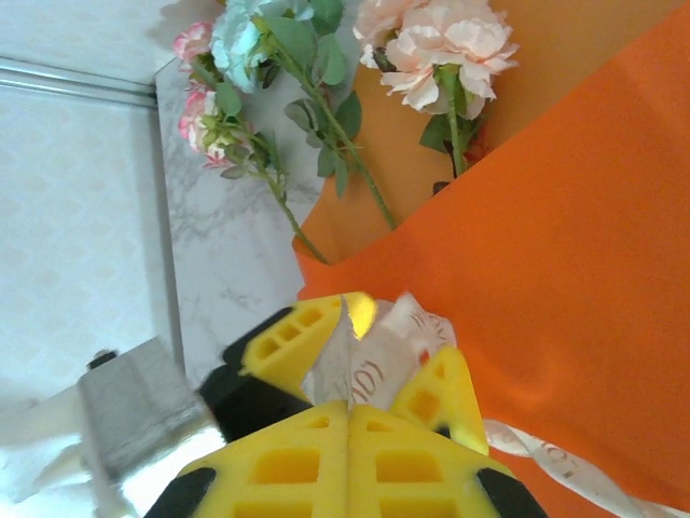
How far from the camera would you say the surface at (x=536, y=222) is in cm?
Its depth is about 23.4 cm.

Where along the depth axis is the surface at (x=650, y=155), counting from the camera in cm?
About 19.2 cm from the camera.

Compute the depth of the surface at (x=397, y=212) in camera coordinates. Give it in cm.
Maybe 33.4 cm.

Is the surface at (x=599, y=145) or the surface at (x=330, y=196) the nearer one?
The surface at (x=599, y=145) is nearer the lens.

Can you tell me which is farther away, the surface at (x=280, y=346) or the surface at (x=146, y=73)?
I'd go with the surface at (x=146, y=73).

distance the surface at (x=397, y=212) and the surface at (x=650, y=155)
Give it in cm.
approx 17.3 cm

